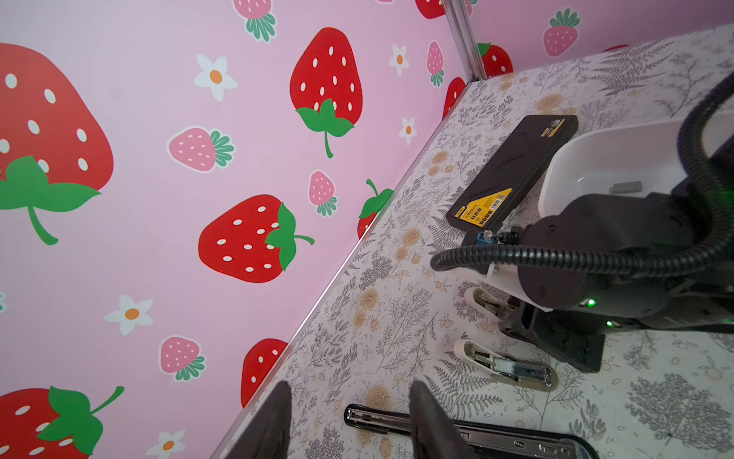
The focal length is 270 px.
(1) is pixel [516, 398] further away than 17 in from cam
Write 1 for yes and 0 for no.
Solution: 0
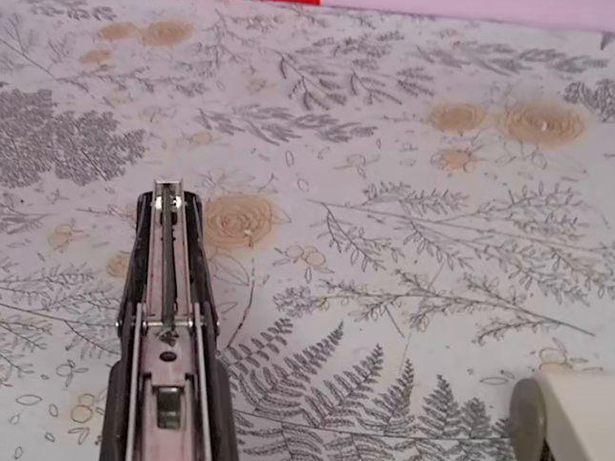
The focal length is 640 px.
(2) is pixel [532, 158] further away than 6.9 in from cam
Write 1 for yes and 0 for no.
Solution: 1
